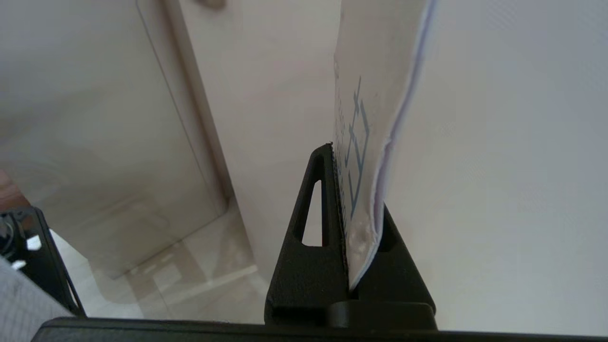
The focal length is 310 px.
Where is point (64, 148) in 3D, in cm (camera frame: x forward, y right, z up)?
(69.7, -53.9, 4.8)

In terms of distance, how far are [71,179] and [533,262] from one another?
898 mm

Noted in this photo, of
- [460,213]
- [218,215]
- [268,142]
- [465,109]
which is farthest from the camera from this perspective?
[218,215]

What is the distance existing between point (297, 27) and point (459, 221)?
213 mm

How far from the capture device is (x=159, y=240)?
1046 millimetres

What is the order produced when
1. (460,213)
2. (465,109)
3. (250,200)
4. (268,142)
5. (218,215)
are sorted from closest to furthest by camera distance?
(465,109)
(460,213)
(268,142)
(250,200)
(218,215)

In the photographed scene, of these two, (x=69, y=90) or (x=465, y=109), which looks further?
(x=69, y=90)

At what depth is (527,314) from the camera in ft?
0.834

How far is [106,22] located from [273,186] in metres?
0.495

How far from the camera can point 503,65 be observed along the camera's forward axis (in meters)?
0.166

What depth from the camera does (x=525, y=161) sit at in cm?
18.6

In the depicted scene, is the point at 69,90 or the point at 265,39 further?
the point at 69,90

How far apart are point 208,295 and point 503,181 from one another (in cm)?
96.0

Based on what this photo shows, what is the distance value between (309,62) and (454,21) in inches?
5.13

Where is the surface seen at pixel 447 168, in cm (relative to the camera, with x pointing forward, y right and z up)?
(23.1, 11.0, 0.1)

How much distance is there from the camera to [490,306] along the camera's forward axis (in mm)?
282

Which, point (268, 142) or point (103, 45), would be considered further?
point (103, 45)

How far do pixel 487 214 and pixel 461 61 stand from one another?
11.7 centimetres

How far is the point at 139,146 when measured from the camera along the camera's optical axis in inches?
32.05

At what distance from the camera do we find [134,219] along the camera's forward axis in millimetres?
930

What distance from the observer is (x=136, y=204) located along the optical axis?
0.905m

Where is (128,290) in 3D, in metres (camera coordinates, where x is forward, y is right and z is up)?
(1.016, -0.574, -0.400)

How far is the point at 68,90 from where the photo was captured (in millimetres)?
643
